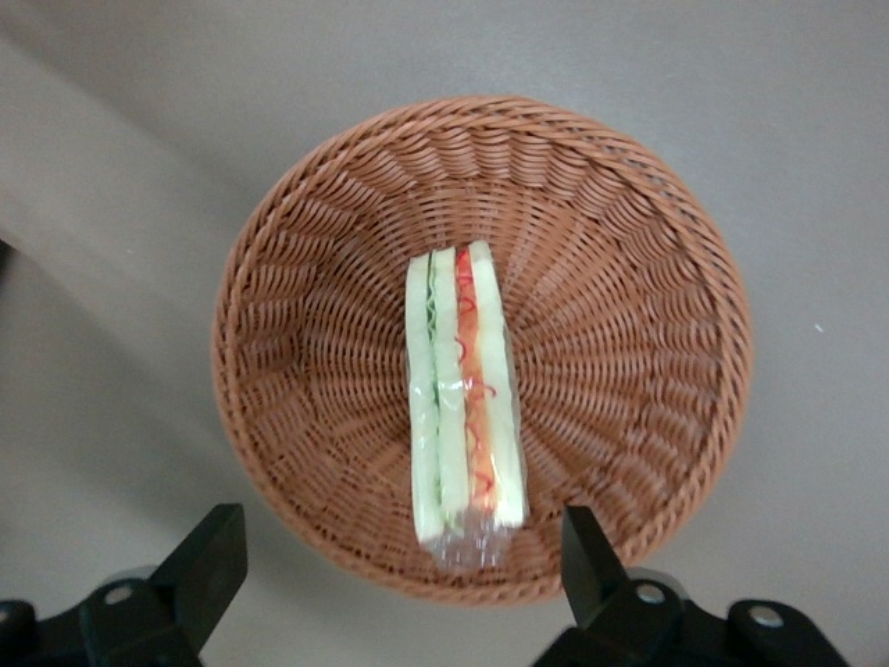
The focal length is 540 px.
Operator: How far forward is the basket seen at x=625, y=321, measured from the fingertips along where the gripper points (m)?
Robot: 0.165 m
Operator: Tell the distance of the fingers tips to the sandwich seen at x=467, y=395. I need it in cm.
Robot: 9.9 cm
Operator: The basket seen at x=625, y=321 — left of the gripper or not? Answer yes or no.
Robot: no
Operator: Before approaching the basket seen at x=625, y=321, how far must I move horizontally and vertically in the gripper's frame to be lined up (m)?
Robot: right: 0.119 m and up: 0.037 m
